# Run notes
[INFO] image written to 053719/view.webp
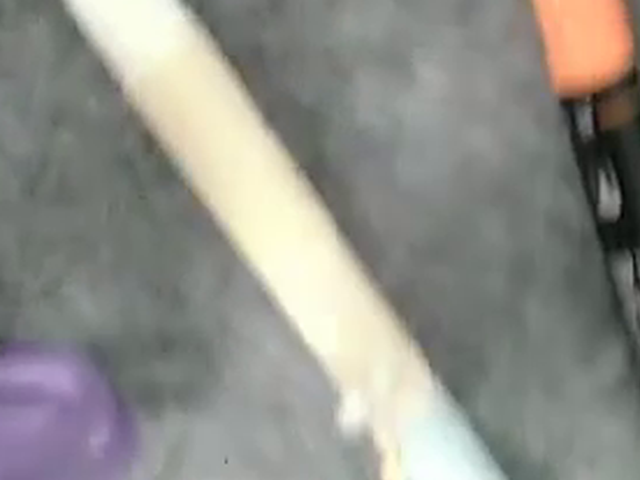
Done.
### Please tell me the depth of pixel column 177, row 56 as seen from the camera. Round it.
5 in

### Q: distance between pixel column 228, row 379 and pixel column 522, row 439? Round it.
2 in

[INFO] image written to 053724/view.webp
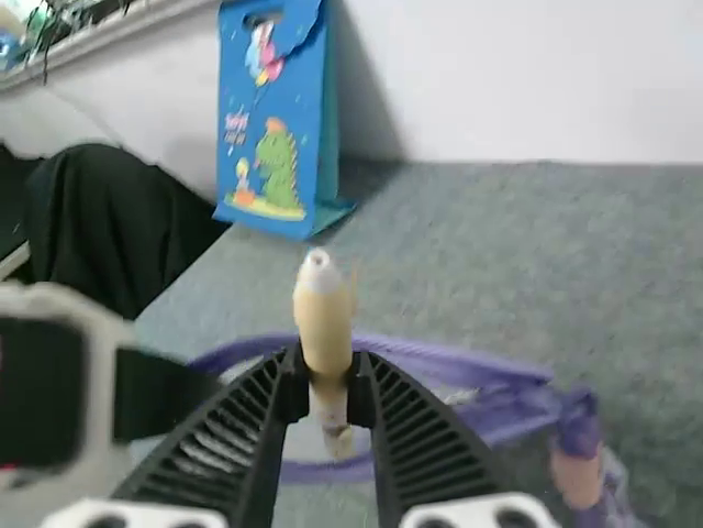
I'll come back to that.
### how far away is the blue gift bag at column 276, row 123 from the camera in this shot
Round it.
21 in

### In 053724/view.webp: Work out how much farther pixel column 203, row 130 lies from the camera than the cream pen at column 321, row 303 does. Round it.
30 in

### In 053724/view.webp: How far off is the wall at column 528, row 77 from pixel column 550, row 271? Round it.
7 in

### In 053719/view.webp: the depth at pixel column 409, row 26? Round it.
5 in

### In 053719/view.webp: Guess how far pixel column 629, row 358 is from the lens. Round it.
6 in

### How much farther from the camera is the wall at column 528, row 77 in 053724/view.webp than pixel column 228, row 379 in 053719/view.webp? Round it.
11 in

